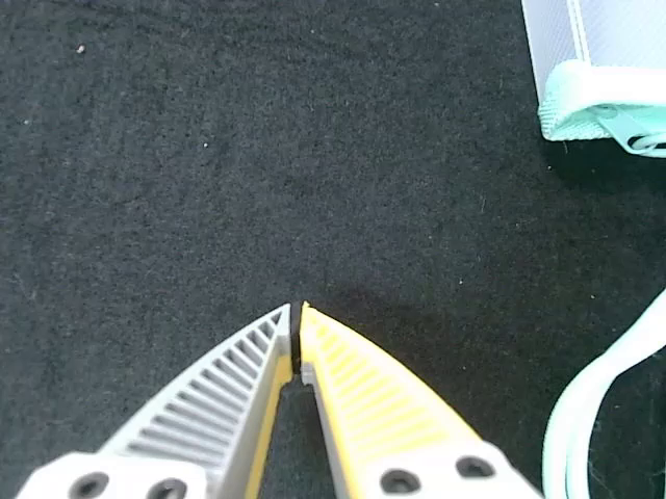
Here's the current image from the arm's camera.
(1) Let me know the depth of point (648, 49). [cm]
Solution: 19.8 cm
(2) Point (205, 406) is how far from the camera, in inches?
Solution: 3.9 in
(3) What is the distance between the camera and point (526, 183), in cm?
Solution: 19.8 cm
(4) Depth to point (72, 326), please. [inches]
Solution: 7.2 in
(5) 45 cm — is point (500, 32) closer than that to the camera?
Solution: yes
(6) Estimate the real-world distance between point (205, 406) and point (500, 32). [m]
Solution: 0.200 m
